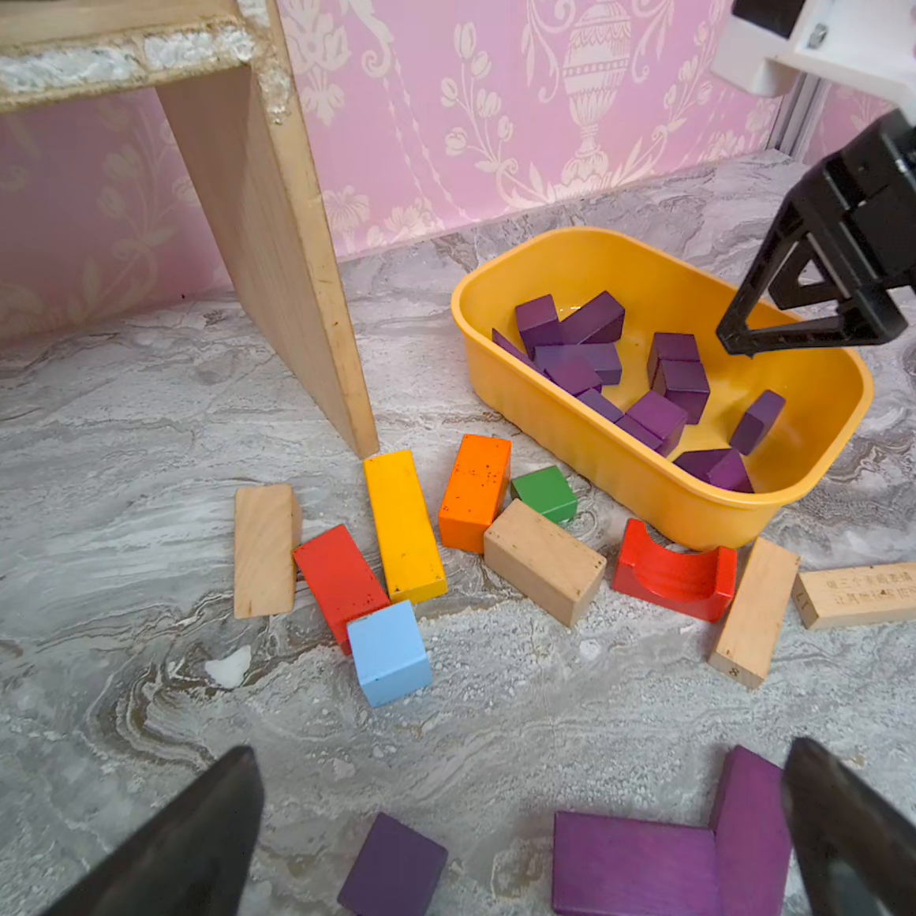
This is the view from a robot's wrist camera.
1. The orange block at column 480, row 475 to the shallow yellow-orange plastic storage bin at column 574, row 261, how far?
Approx. 0.203 m.
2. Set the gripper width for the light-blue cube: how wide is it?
Approx. 0.030 m.
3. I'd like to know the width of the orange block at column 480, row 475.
Approx. 0.032 m.
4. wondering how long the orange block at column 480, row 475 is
Approx. 0.064 m.
